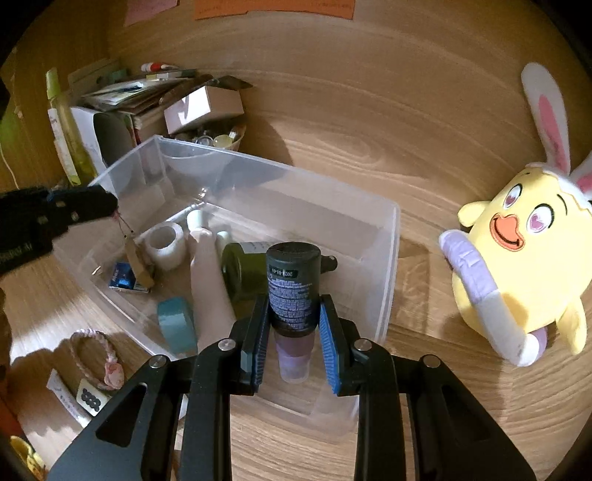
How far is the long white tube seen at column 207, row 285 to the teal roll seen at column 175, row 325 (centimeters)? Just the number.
4.0
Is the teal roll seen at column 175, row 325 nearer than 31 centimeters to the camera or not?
Yes.
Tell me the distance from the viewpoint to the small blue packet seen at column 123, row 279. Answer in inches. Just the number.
6.4
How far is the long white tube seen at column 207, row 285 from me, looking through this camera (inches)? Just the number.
6.2
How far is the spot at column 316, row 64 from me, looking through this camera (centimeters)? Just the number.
18.5
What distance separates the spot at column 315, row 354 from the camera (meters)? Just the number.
0.155
